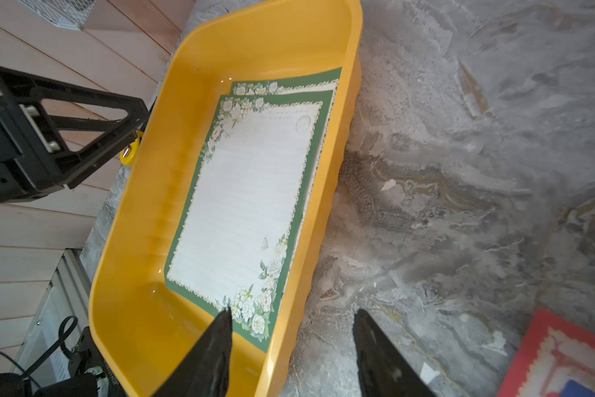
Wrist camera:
the paper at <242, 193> distance from fingertips ... 187 mm
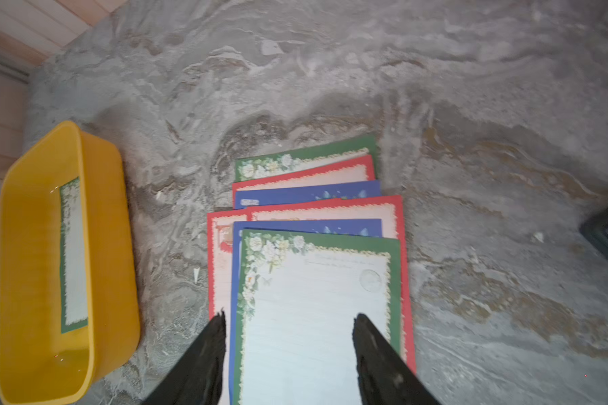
the white label at <250, 201> distance from fingertips ... 196 mm
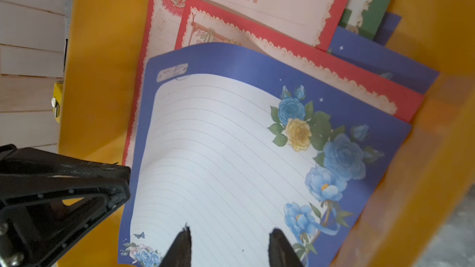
the blue-bordered sheet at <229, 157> distance from fingertips ... 75 mm
